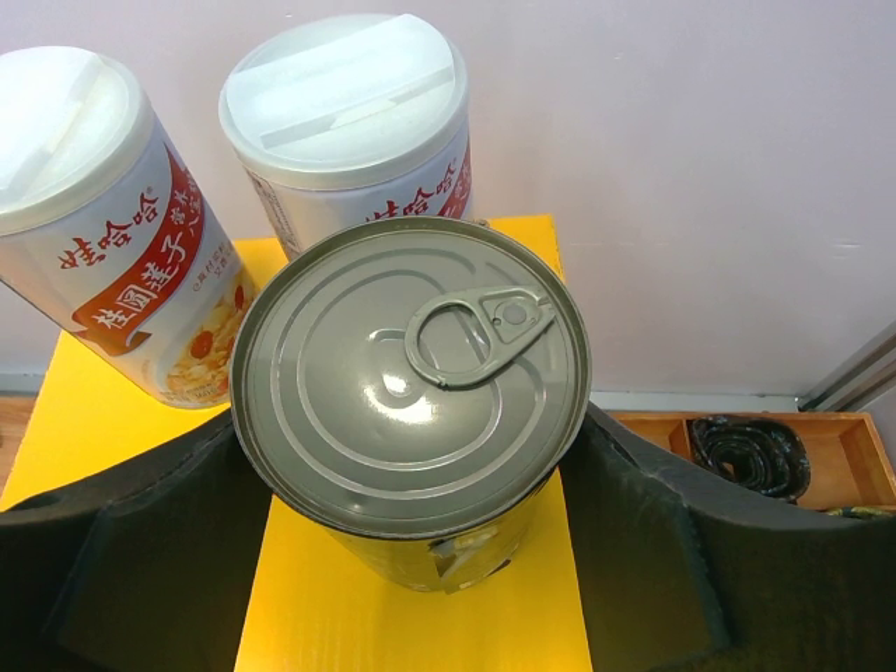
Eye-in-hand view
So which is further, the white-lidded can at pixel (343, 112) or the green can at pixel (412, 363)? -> white-lidded can
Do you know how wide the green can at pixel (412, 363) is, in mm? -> 71
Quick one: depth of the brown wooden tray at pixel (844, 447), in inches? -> 20.9
